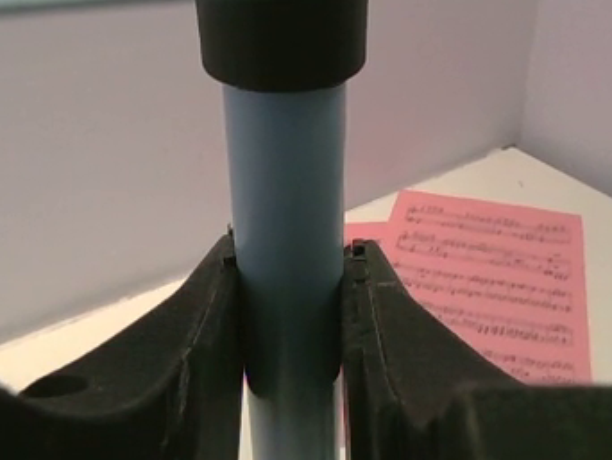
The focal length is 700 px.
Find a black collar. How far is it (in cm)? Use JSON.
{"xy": [281, 36], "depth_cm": 9.9}
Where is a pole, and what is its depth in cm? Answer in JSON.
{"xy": [285, 215], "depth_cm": 11.5}
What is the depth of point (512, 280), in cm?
69.5
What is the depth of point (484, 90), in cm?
87.7
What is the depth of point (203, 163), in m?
0.669
